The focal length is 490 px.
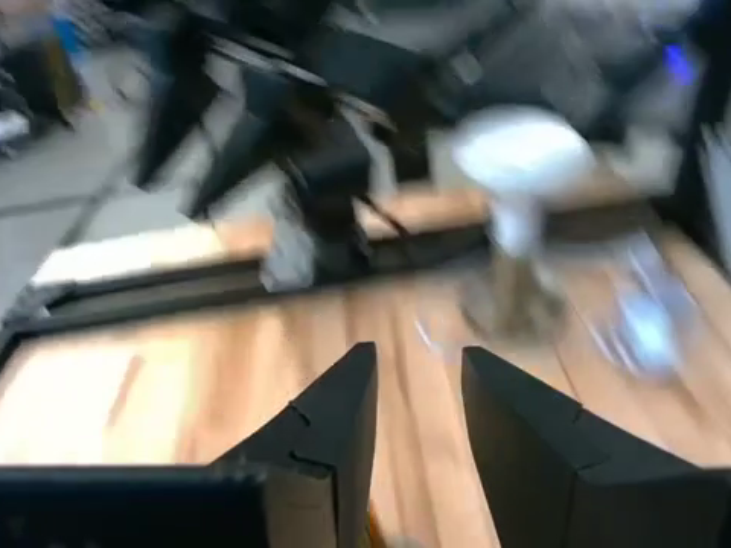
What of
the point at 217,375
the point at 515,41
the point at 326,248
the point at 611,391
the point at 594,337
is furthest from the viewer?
the point at 515,41

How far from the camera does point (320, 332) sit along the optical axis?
0.481 meters

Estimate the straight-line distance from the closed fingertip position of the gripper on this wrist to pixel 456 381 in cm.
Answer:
31.6

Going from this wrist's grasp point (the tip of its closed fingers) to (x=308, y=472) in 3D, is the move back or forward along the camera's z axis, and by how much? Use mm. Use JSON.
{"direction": "back", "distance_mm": 53}

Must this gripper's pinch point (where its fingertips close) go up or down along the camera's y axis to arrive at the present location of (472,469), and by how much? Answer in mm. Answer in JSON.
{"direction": "down", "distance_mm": 119}

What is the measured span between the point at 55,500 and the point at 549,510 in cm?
5.7

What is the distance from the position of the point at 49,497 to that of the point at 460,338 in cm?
42.7

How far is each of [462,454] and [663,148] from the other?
466 mm

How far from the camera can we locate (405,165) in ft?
2.647

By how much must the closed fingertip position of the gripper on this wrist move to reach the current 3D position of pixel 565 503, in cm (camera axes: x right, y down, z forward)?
(1.3, 0.8, -5.0)

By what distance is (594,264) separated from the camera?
488mm

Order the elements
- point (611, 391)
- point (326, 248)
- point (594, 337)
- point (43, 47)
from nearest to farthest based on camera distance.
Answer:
point (611, 391)
point (594, 337)
point (326, 248)
point (43, 47)

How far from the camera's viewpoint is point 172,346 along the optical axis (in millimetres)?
498

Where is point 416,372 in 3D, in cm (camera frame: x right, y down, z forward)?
(4.4, 8.5, 42.5)

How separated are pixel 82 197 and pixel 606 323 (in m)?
3.000

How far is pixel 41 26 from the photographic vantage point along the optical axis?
11.974 ft

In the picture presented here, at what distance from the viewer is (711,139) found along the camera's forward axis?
44.1 cm

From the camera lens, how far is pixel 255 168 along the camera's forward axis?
23.0 centimetres

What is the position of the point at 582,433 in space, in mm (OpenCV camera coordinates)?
(29, 22, 66)

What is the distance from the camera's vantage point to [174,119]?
239 millimetres

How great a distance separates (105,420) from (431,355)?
0.967ft

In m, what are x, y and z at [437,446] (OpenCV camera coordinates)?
(0.054, 0.130, 0.367)

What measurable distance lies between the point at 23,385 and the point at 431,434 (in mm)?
405

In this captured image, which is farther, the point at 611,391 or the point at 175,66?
the point at 611,391

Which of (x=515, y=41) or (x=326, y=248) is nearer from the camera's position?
(x=326, y=248)

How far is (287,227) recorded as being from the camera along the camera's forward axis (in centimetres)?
58.6

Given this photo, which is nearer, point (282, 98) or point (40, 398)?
point (282, 98)
